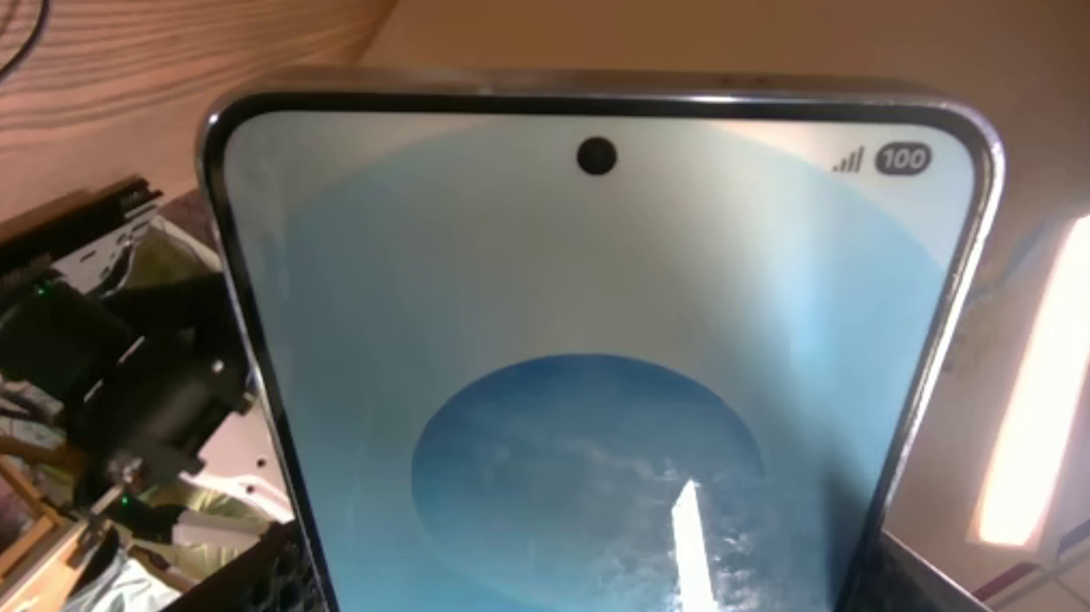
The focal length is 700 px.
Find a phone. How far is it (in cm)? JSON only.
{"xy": [599, 279], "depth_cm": 6.5}
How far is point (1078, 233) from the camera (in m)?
2.13
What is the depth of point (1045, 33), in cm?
77.1
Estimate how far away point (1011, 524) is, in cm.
186.9
